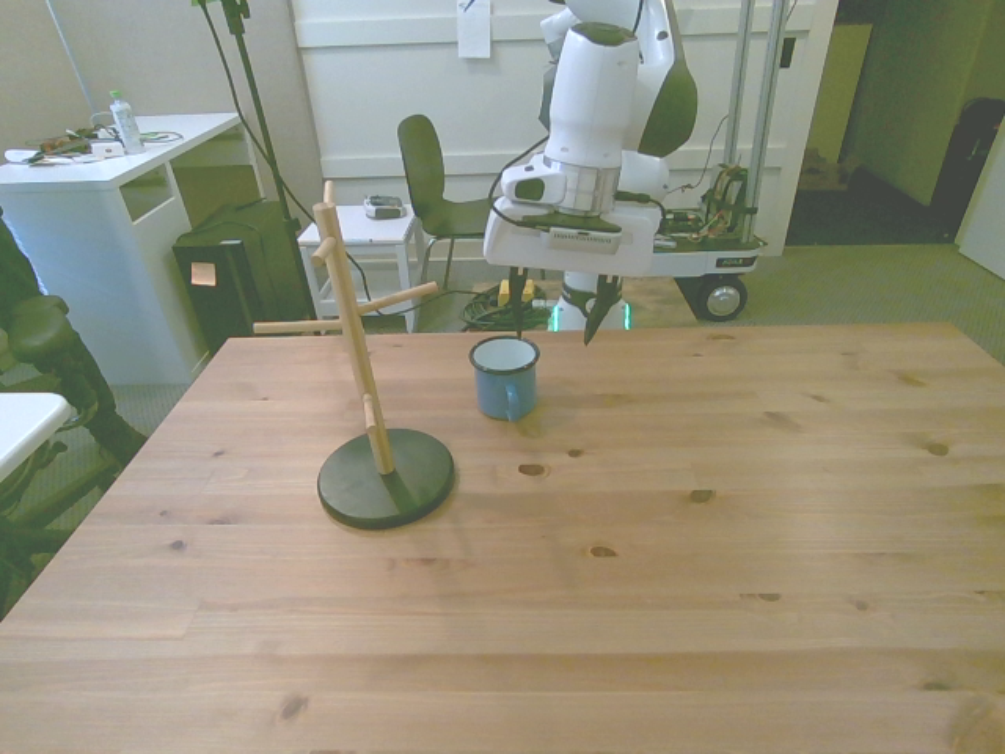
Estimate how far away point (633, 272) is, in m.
0.720
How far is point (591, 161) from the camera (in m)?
0.629
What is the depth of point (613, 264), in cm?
71.4
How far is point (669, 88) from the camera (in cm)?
67.3
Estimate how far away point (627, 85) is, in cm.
59.9
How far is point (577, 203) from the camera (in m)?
0.650
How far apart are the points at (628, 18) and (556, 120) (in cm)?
26.2
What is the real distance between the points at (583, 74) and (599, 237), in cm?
17.5
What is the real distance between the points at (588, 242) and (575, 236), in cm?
1.6
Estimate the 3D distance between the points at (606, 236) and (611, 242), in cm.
0.9
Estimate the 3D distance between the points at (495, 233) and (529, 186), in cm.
6.7
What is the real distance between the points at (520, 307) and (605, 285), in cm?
10.6
